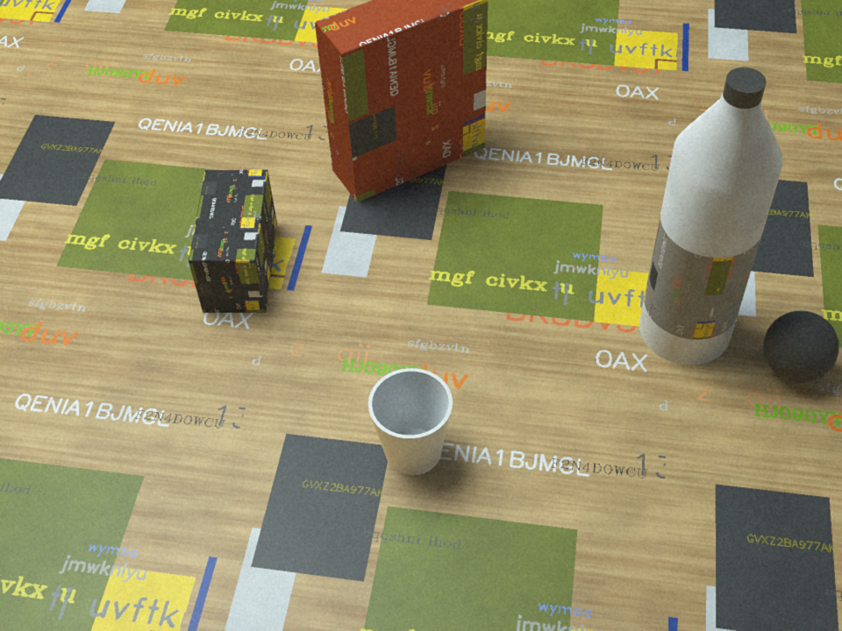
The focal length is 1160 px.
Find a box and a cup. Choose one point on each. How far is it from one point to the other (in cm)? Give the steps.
Box: pixel (233, 241), depth ≈ 111.2 cm
Cup: pixel (410, 414), depth ≈ 105.3 cm
Offset in the image plane ≈ 23.4 cm
Depth offset = 111.2 - 105.3 = 5.9 cm
Straight-line distance = sqrt(offset in the image plane^2 + depth offset^2) = sqrt(23.4^2 + 5.9^2) = 24.1 cm
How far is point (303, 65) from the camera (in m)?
1.39
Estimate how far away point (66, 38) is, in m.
1.44
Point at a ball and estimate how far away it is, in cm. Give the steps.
Position in the image: (801, 346)
Edges: (774, 320), (826, 372)
Span in the image = sqrt((826 - 774)^2 + (372 - 320)^2) = 74 px
True span ≈ 6.5 cm
Distance from the camera = focal length * true span / span in the image = 1160 * 6.5 / 74 = 101.9 cm
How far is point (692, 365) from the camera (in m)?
1.11
